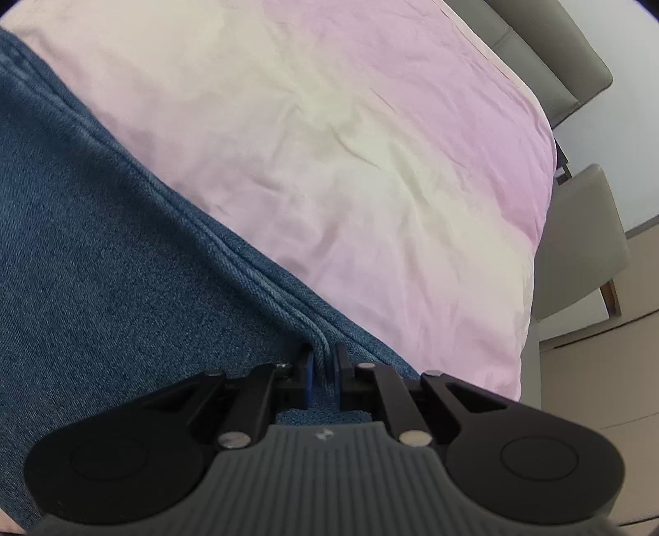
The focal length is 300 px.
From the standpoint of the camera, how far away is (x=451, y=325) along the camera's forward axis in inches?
9.96

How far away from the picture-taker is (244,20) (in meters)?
0.255

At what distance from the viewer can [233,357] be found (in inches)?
5.41

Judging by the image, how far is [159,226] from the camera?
13.4 centimetres

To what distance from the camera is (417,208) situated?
287 mm

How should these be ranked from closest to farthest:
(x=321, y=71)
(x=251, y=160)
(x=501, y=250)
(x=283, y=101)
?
(x=251, y=160) → (x=283, y=101) → (x=321, y=71) → (x=501, y=250)

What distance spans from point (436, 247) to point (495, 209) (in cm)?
20.3

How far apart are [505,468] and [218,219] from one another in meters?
0.187

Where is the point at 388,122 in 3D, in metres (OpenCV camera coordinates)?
(0.074, -0.182, 0.324)

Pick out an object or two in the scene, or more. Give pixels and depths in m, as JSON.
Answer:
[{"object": "padded chair", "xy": [585, 248], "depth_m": 0.656}, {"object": "pants", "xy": [103, 268], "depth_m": 0.118}]

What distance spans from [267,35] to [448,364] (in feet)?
1.250

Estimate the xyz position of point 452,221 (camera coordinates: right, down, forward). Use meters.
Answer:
(0.137, -0.063, 0.312)

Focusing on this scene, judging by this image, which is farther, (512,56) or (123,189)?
(512,56)

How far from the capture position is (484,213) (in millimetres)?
367

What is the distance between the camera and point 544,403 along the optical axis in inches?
42.69

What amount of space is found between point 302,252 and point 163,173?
108 mm

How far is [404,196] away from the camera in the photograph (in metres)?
0.287

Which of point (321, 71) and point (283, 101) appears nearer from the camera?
point (283, 101)
